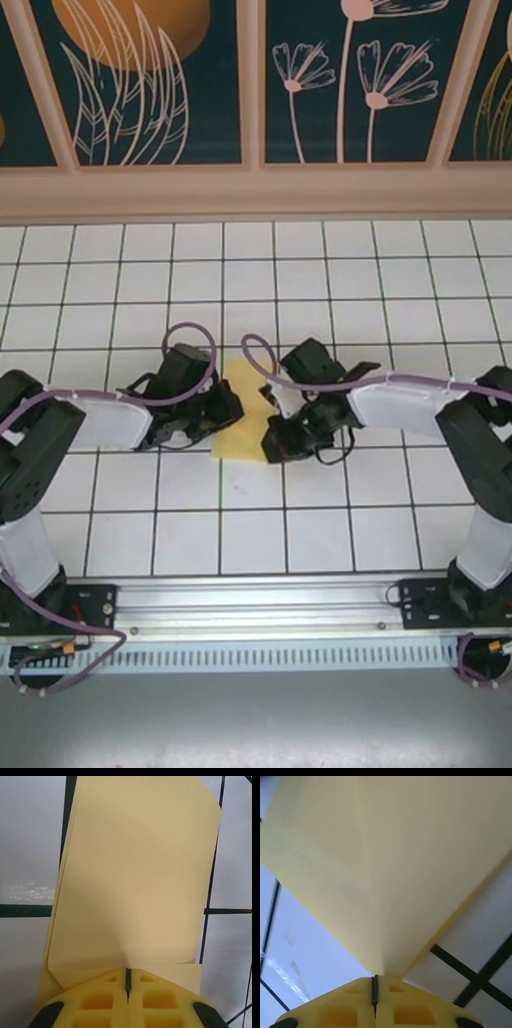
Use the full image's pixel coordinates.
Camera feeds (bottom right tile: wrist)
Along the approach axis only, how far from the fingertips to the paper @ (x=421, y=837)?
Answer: 1.6 centimeters
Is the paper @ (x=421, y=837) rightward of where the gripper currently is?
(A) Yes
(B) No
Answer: (A)
